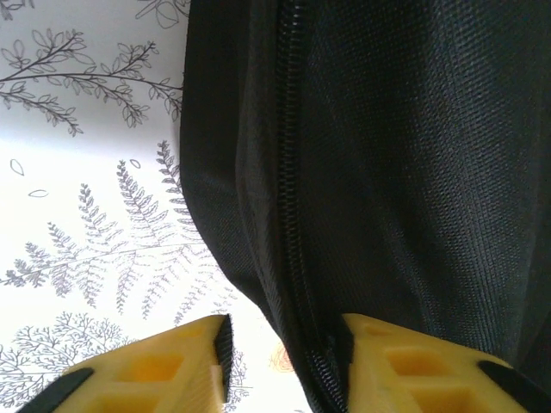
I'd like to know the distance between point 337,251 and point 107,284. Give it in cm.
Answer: 12.1 cm
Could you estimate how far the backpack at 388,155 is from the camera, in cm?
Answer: 8.7 cm
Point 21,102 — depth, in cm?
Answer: 12.4 cm
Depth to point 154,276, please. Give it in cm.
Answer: 16.9 cm
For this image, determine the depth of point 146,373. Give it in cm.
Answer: 7.3 cm
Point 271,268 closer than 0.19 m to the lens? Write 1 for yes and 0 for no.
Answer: 1
